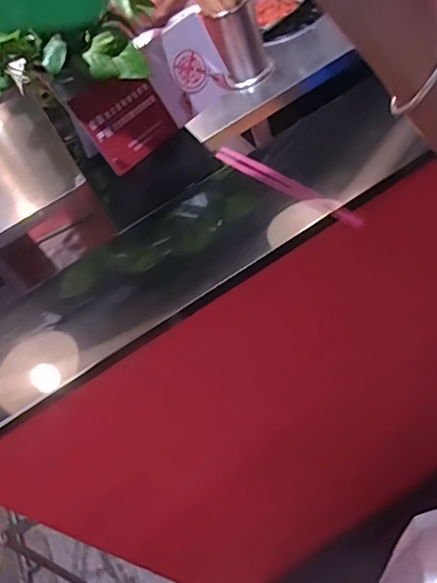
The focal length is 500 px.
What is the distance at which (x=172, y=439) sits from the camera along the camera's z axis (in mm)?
1381

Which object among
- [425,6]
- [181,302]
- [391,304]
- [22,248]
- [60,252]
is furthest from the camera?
[60,252]

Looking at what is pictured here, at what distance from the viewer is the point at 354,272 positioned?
1.24 metres

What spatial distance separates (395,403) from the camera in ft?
4.25

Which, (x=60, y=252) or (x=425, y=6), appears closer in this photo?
(x=425, y=6)

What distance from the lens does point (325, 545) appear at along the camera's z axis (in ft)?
4.36

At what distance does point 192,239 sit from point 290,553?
96.2 cm

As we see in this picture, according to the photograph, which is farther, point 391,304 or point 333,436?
point 333,436

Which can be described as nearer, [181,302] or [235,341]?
[235,341]

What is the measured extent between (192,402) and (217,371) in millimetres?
116

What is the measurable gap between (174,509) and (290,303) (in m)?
0.63

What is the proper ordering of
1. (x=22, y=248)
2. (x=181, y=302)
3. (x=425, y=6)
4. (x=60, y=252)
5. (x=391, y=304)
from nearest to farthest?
(x=425, y=6), (x=391, y=304), (x=181, y=302), (x=22, y=248), (x=60, y=252)

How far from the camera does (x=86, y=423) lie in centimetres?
133.8

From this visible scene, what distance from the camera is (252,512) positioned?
52.68 inches

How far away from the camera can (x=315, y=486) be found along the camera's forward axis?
1355 mm

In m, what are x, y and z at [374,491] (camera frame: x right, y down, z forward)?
(0.415, 0.531, 1.321)

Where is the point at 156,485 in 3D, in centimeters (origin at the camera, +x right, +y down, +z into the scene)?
(-16.5, 51.9, 133.6)

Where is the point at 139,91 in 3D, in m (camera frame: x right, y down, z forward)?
(-0.093, -0.236, 0.605)

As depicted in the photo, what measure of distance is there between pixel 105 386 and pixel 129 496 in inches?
11.66

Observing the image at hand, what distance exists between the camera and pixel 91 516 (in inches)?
48.99

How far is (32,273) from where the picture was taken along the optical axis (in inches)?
78.77

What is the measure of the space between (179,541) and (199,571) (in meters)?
0.09

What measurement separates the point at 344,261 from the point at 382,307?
15.0 centimetres
